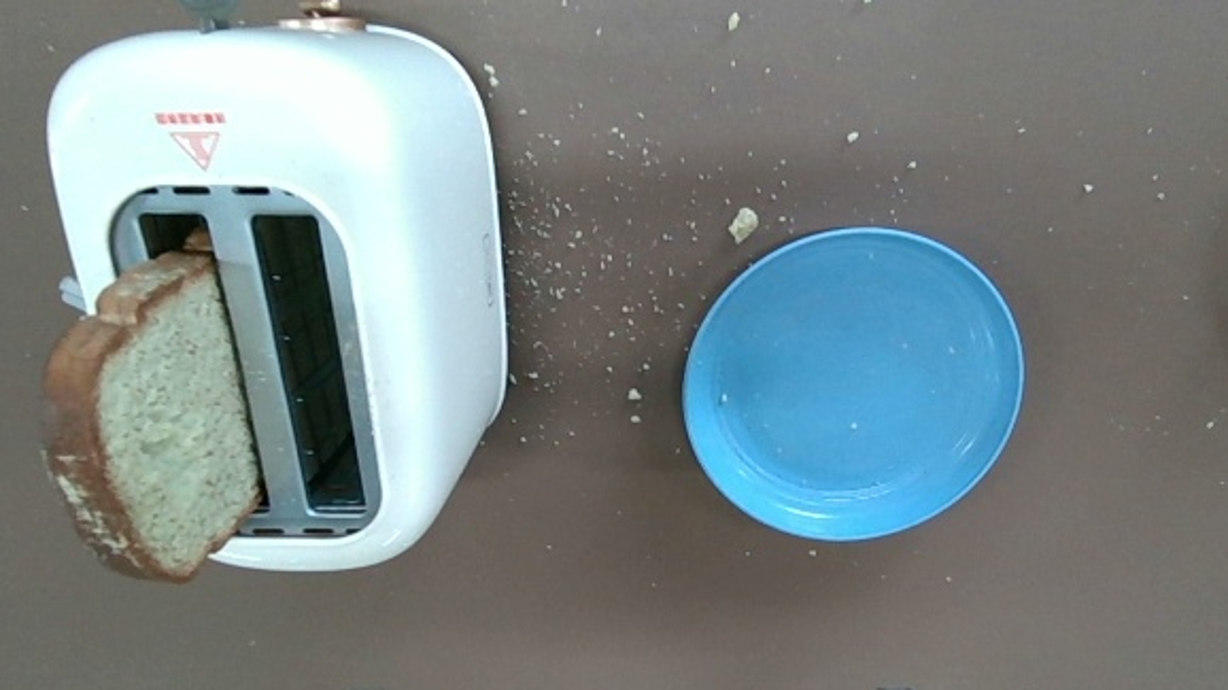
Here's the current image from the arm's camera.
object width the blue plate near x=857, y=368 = 196mm
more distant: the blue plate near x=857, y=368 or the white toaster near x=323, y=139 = the blue plate
